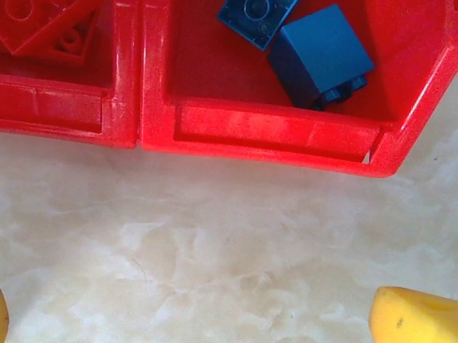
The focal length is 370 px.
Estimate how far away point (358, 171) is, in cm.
17.2
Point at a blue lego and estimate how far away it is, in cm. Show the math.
Position in the image: (317, 57)
Opposite edges: (296, 21), (343, 100)
Span in pixels = sqrt((343 - 296)^2 + (100 - 21)^2) = 92 px
True span ≈ 4.5 cm
Depth = focal length * true span / span in pixels = 370 * 4.5 / 92 = 18.1 cm
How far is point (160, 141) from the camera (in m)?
0.164
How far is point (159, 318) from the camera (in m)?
0.183
